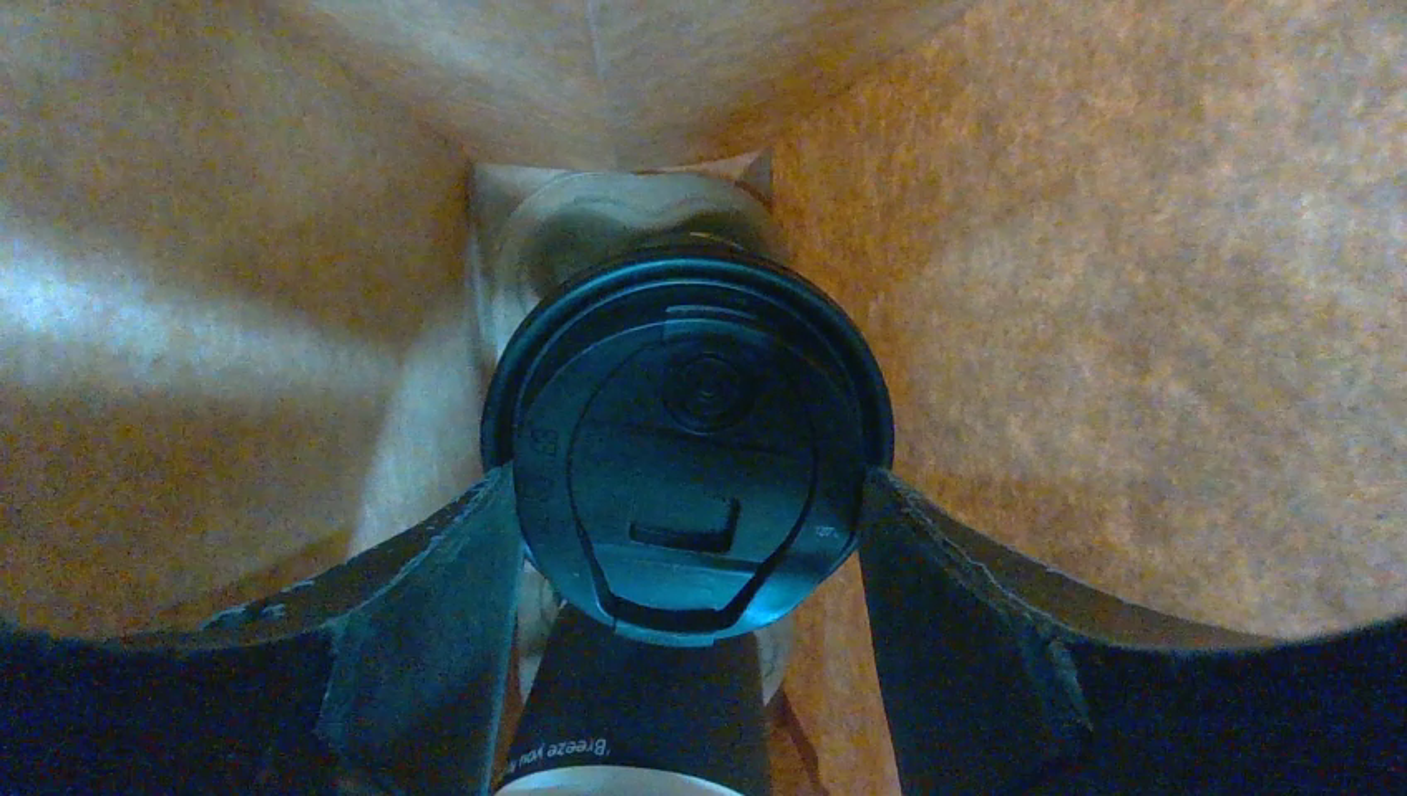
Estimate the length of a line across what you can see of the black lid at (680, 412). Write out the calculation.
True size ≈ 7.9 cm
Edges: (607, 266), (782, 616)
Size in pixels = √((782 - 607)² + (616 - 266)²) = 391 px
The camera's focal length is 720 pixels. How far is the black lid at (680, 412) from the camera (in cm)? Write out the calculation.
Distance = focal length × true size / size in pixels = 720 × 7.9 / 391 = 14.5 cm
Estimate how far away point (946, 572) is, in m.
0.09
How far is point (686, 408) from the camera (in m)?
0.14
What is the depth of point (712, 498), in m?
0.14
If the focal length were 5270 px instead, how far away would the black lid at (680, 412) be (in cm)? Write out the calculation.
Distance = focal length × true size / size in pixels = 5270 × 7.9 / 391 = 106.5 cm
